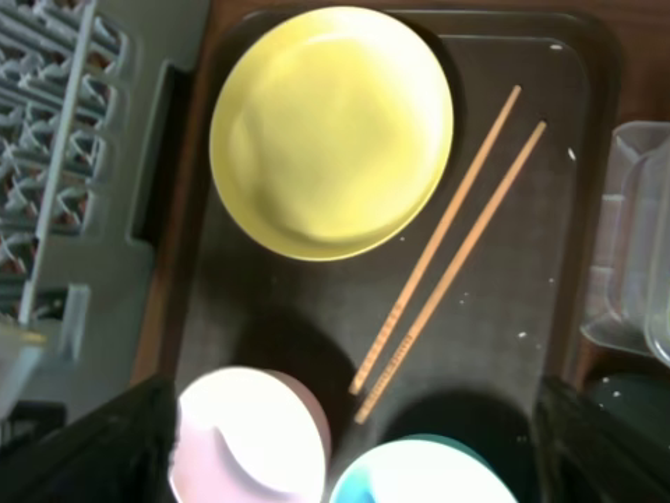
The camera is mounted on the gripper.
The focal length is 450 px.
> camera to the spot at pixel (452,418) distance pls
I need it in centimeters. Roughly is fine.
approximately 30 cm
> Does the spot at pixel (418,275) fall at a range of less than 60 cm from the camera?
yes
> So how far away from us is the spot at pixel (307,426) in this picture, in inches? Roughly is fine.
approximately 11 in
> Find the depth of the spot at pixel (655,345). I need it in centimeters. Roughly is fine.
approximately 18 cm
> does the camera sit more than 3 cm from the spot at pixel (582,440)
yes
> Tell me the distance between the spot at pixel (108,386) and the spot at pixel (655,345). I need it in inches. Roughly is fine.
approximately 15 in
